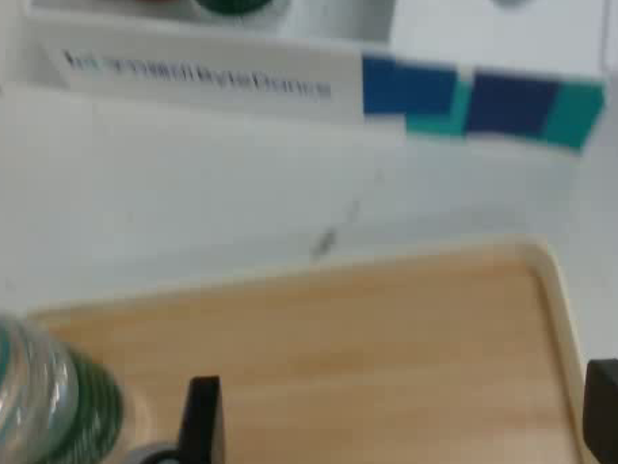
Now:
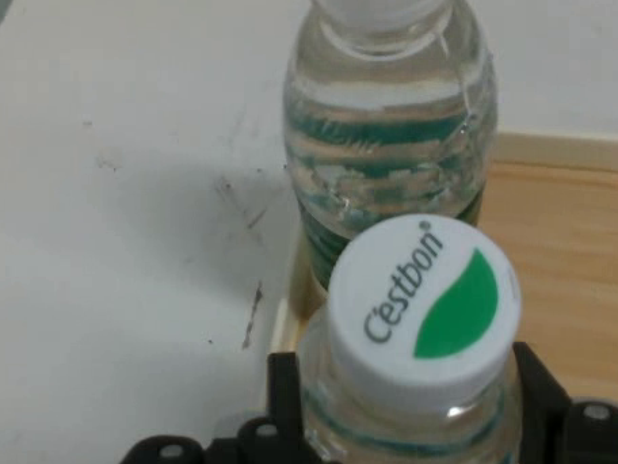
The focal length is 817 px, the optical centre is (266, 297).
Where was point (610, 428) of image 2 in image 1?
on the gripper
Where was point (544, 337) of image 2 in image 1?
hidden
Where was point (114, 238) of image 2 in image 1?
out of view
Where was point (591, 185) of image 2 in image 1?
[214, 311]
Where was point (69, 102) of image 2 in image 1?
out of view
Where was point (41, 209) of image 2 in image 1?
out of view
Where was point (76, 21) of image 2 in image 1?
out of view
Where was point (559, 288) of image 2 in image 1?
hidden
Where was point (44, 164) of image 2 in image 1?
out of view
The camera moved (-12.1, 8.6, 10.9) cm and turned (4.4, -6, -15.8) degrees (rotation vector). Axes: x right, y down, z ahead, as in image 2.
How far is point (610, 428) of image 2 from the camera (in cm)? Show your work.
Same point in image 1: it moves with the camera, so can't triangulate
Estimated depth ≈ 14.2 cm
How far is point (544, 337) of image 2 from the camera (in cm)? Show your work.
Same point in image 1: hidden, so can't triangulate
Estimated depth ≈ 31.6 cm
